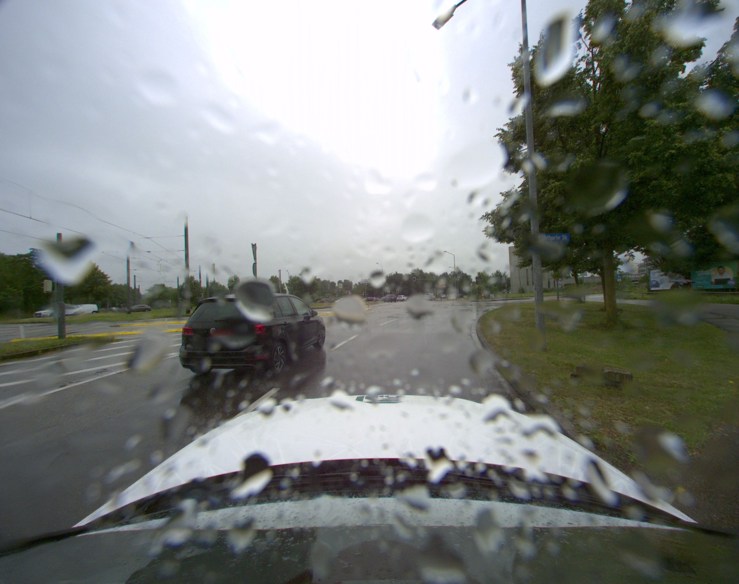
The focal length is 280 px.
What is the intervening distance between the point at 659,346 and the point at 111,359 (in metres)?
13.4

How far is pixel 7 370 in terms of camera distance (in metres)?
5.95

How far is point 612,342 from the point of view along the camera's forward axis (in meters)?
7.47

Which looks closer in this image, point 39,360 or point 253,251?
point 39,360

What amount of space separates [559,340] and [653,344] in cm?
198

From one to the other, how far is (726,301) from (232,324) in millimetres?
28272

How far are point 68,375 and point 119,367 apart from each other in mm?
742

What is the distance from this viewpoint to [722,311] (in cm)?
1338

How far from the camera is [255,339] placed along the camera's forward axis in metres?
4.59

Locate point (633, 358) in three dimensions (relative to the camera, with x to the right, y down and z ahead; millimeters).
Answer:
(5327, 1372, 5692)

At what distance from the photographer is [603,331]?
9242 millimetres

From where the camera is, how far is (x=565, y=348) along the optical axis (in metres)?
6.75

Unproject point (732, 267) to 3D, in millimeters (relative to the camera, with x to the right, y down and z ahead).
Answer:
(34838, -2215, 26900)

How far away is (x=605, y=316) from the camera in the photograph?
10.0 m

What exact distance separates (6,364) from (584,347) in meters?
13.8

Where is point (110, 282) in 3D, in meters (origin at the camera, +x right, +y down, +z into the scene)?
(-57.36, -1.67, 59.99)

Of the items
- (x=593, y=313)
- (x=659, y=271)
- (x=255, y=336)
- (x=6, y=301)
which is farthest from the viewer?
(x=6, y=301)

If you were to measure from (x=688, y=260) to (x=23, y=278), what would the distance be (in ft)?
363

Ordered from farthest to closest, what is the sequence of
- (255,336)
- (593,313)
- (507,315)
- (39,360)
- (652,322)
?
(593,313)
(507,315)
(652,322)
(39,360)
(255,336)

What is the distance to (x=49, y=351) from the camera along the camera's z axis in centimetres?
764

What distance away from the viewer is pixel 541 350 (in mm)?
6270

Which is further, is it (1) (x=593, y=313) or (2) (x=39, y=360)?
(1) (x=593, y=313)

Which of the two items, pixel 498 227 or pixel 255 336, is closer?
pixel 255 336
